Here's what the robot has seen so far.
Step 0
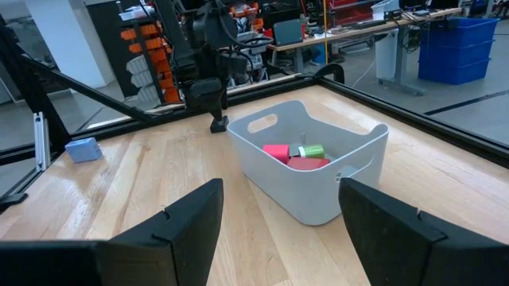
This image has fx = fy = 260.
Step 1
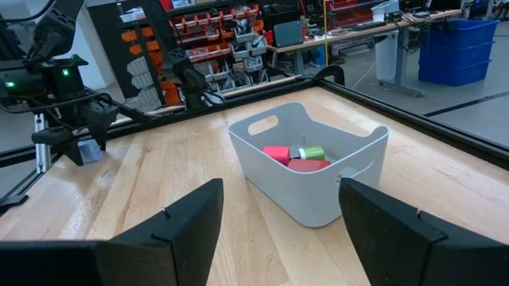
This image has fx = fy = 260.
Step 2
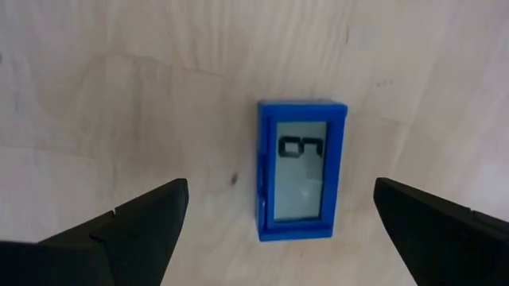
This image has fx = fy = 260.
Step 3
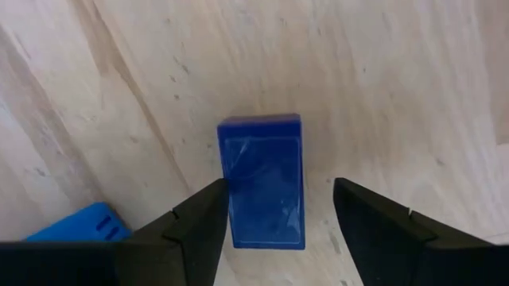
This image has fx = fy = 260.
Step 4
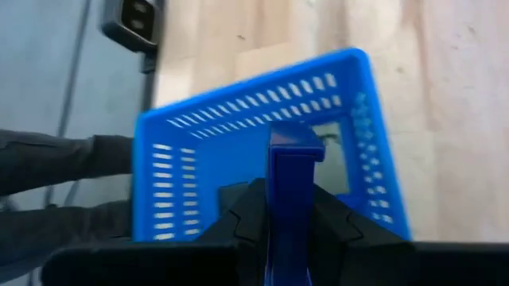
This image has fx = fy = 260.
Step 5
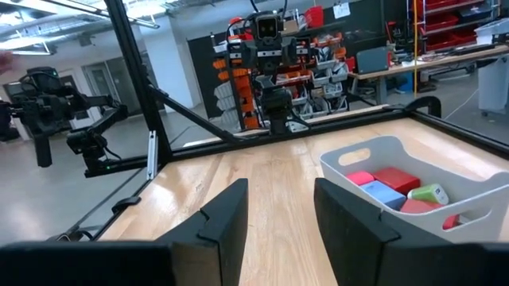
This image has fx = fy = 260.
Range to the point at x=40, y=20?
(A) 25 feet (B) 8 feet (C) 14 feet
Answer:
(C)
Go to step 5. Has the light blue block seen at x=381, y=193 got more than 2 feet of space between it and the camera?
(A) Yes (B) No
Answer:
(B)
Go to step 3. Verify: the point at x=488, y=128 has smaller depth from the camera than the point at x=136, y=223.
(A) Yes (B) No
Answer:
(A)
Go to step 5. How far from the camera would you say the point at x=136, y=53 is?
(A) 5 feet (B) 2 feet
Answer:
(B)
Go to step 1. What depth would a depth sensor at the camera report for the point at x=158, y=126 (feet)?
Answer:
2 feet.
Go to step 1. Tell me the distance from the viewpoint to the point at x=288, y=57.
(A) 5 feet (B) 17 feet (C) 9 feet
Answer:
(C)
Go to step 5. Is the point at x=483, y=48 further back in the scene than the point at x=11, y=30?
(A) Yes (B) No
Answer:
(B)
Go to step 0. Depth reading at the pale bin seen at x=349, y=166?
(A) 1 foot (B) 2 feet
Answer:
(A)
